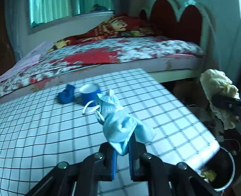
Straight-line distance, the table at pixel column 30, row 126 to the point at column 219, row 106, in mm? No need to be exact. Format: JSON
Answer: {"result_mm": 499}
Could you figure out which of the crumpled light-blue face mask at pixel column 121, row 121 and the table at pixel column 30, row 126 is farther away? Format: JSON
Answer: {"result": "table"}
Which of the point at column 90, row 57 and the point at column 219, row 106 is at the front, depth-wise? Format: JSON
Answer: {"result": "point at column 219, row 106"}
Which of these two is further from the camera: the point at column 172, row 33, the point at column 60, row 104? Format: JSON
Answer: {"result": "point at column 172, row 33"}
distance camera the point at column 130, row 121
Use mm. No need to be exact. Format: JSON
Answer: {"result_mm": 99}
the depth at the point at column 69, row 169, in mm? No need to be exact. Format: JSON
Answer: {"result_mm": 59}
